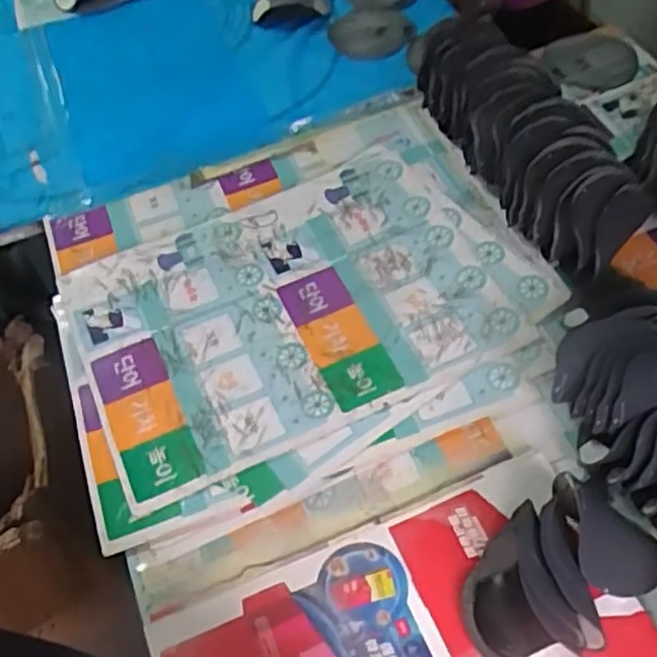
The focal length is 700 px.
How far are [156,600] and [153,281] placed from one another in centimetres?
44.6

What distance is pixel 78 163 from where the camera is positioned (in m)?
1.181

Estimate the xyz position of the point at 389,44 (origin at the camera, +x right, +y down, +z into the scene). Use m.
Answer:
(0.112, -0.515, 1.316)

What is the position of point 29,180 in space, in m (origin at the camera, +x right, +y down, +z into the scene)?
(-0.495, -0.242, 1.172)

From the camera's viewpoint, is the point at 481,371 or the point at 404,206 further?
the point at 404,206

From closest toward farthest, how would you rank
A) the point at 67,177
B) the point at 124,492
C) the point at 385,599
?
the point at 385,599
the point at 124,492
the point at 67,177

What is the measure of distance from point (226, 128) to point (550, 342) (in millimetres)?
639

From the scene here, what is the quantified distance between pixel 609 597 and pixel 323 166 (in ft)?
2.441

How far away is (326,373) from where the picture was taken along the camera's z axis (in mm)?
881

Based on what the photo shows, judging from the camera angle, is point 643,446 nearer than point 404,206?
Yes

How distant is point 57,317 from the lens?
971mm

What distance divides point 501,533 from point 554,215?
0.428 m

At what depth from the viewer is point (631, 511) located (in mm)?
751

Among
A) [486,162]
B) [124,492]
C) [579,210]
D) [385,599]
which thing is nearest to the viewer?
[385,599]

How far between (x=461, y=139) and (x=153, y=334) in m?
0.555

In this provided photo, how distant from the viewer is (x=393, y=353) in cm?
88.4

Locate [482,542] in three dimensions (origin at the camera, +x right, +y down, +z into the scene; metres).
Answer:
(0.164, 0.230, 0.731)

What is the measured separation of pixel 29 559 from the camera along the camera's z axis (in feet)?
3.140

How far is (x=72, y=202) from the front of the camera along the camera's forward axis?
1.145 m

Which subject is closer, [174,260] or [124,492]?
[124,492]

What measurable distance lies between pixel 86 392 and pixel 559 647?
2.051ft

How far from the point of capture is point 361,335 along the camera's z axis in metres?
0.900

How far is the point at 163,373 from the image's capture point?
90.6 centimetres
